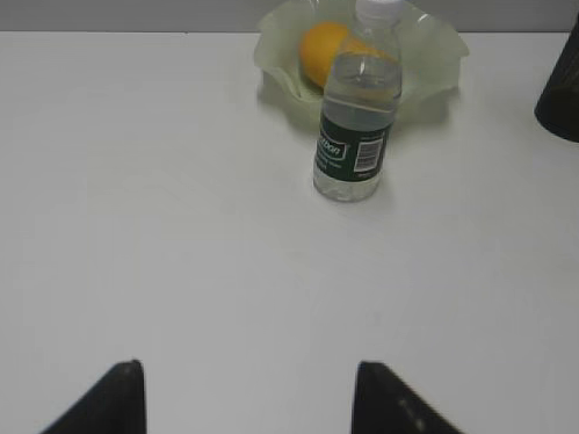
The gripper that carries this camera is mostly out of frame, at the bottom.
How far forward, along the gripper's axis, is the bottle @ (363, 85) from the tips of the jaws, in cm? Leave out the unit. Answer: 33.6
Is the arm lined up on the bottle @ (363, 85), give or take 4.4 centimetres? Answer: nope
